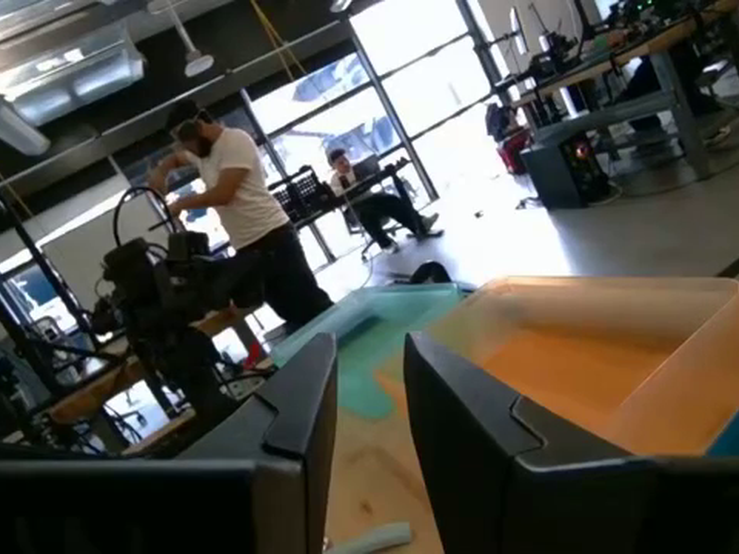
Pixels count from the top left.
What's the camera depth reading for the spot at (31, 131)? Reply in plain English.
The spot at (31, 131) sits 11.9 feet from the camera.

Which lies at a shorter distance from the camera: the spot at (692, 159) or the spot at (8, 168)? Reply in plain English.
Between the spot at (8, 168) and the spot at (692, 159), the nearer to the camera turns out to be the spot at (692, 159).

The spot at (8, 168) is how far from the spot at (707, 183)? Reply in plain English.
The Euclidean distance from the spot at (707, 183) to the spot at (8, 168) measures 15.8 feet.

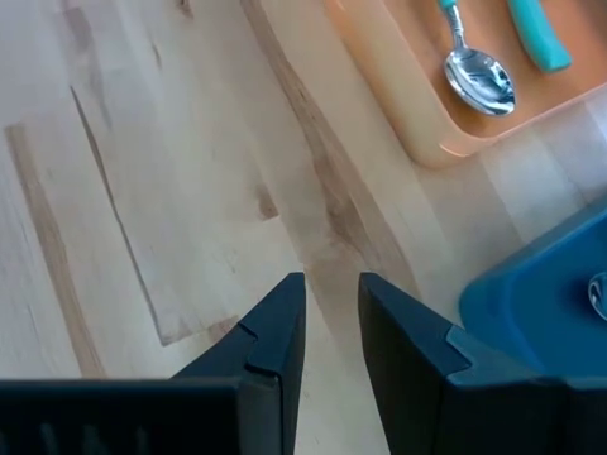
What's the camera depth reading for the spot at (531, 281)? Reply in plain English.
The spot at (531, 281) sits 0.8 feet from the camera.

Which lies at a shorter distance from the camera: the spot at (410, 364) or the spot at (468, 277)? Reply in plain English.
Between the spot at (468, 277) and the spot at (410, 364), the nearer to the camera turns out to be the spot at (410, 364).

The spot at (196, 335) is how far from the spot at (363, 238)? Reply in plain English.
The Euclidean distance from the spot at (363, 238) to the spot at (196, 335) measures 0.4 feet.

